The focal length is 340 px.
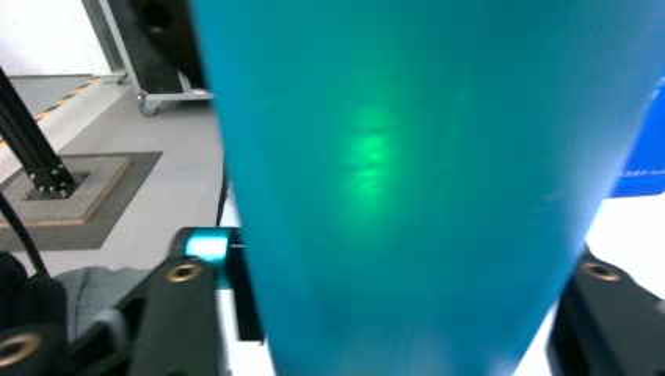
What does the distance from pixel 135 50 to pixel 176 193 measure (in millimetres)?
736

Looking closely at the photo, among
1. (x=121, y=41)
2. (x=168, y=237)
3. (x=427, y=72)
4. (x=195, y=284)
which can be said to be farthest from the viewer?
(x=121, y=41)

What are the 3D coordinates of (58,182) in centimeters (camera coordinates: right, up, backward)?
(-104.9, 1.9, -129.8)

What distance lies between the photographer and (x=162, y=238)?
110.7cm

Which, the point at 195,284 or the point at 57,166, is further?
the point at 57,166

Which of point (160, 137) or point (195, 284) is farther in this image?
point (160, 137)

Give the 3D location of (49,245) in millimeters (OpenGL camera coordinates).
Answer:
(-928, -190, -1110)

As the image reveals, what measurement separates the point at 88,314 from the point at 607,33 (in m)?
0.368

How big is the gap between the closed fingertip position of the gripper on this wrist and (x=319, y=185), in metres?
0.066

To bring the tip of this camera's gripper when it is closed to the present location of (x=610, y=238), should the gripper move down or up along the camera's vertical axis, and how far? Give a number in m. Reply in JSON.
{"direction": "down", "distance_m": 0.033}

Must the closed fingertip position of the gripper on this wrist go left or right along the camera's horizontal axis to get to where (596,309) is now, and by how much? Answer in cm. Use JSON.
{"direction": "right", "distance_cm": 3.9}

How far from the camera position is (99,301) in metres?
0.300

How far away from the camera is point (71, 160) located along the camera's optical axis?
147.1cm

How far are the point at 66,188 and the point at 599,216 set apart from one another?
160.9 cm

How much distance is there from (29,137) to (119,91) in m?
1.038

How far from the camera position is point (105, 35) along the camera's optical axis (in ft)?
6.793

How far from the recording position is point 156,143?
62.71 inches

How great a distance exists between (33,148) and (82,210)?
28.3 centimetres

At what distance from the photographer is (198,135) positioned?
1.635m

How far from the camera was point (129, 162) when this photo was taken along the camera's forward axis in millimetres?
1460

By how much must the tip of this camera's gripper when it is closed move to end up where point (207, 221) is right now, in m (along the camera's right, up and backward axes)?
(-0.434, -0.111, -1.053)

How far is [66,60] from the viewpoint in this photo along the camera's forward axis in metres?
2.190

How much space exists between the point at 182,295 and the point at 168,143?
1.705 m

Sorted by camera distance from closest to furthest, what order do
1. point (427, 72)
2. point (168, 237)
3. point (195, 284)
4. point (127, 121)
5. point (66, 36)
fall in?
point (427, 72)
point (195, 284)
point (168, 237)
point (127, 121)
point (66, 36)

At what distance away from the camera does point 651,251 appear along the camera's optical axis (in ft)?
0.821

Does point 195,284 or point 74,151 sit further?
point 74,151

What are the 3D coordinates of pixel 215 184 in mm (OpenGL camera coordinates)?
(-453, 13, -1328)
